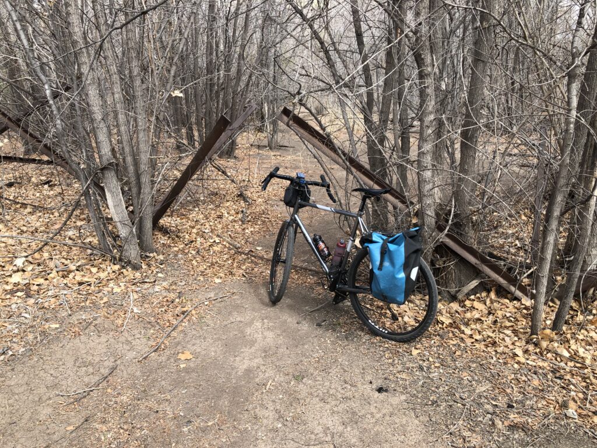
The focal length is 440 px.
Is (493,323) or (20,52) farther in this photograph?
(20,52)

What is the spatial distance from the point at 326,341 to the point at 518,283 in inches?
80.5

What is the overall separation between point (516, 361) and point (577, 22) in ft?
8.78

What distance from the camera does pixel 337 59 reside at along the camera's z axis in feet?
20.4

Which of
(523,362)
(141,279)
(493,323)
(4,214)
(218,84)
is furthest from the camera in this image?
(218,84)

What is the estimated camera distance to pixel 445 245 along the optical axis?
4.59 meters

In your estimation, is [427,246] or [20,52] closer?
[427,246]

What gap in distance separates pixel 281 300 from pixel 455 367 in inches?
75.7

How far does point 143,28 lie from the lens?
17.1 feet

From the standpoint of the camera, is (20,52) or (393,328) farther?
(20,52)

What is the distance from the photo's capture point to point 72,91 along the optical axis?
5.16 metres

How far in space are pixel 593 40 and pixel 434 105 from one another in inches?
52.0

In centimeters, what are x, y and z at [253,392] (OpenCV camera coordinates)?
(-35, 130, 341)

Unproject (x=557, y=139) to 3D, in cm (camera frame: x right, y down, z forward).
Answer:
(209, -68, 357)

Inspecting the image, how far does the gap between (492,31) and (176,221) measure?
191 inches

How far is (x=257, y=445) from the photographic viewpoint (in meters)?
2.93

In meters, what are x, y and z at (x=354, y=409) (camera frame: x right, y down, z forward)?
(0.40, 1.33, 3.19)

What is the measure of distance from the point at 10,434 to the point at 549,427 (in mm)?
3624

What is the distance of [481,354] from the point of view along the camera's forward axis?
12.2 ft

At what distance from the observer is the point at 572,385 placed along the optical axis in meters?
3.28

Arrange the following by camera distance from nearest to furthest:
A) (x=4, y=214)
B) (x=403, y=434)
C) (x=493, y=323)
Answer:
(x=403, y=434) < (x=493, y=323) < (x=4, y=214)

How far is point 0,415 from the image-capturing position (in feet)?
10.4

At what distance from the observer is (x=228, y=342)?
407cm
